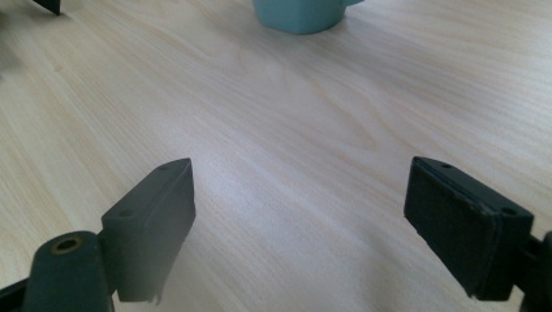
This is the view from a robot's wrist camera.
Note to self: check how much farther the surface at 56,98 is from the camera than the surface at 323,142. 3.2cm
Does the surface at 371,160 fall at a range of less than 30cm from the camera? Yes
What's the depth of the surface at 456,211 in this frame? 7.3cm
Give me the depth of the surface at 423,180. 8.6cm
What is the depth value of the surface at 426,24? 20.5cm
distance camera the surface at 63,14 24.3cm
